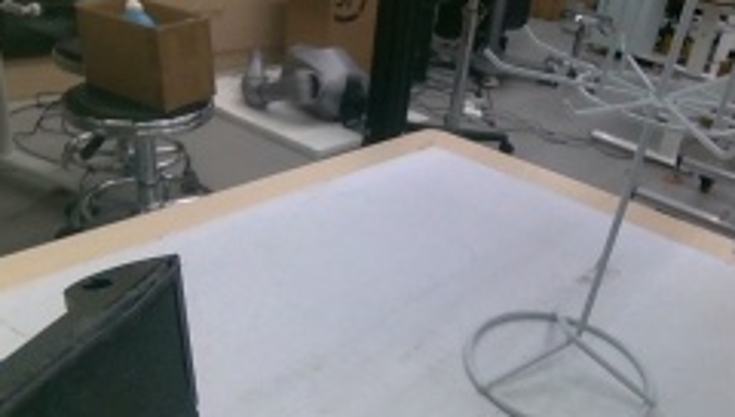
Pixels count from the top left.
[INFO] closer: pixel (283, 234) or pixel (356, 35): pixel (283, 234)
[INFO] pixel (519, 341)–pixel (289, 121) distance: 2.386 metres
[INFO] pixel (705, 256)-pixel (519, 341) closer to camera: pixel (519, 341)
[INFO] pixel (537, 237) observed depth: 0.680 metres
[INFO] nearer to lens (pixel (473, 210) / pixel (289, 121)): pixel (473, 210)
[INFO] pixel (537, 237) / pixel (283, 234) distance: 0.260 metres
